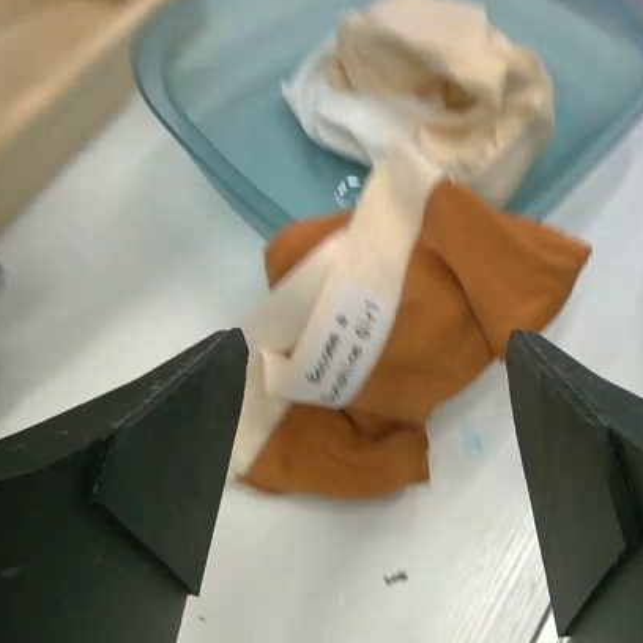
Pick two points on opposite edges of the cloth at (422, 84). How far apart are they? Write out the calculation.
Actual span ≈ 18.2 cm
Opposite edges: (316, 50), (554, 127)
Span in the image = √((554 − 316)² + (127 − 50)²) = 250 px
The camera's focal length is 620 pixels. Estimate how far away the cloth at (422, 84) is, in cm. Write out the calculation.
Distance = focal length × actual span ÷ span in the image = 620 × 18.2 ÷ 250 = 45.1 cm
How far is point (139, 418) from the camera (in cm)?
9.1
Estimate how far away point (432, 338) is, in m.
0.289
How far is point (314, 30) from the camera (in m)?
0.485
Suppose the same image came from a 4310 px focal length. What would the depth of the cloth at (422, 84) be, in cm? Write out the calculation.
Distance = focal length × actual span ÷ span in the image = 4310 × 18.2 ÷ 250 = 313.8 cm
